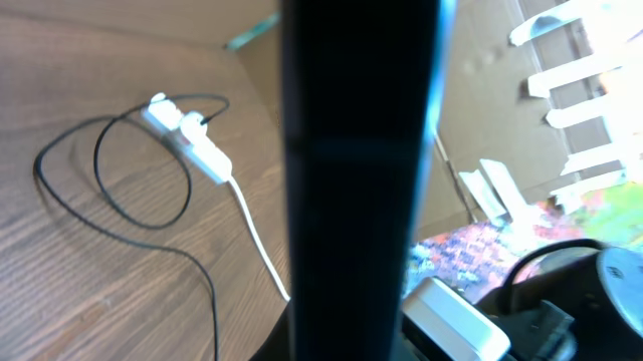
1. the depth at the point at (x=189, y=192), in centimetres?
59.9 centimetres
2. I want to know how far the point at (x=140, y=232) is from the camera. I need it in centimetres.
47.6 centimetres
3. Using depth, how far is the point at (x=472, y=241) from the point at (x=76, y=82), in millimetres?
1079 millimetres
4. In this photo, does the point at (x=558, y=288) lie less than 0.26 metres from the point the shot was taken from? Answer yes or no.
Yes
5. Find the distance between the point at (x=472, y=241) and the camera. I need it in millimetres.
1051 millimetres
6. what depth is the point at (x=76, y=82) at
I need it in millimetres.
479 millimetres
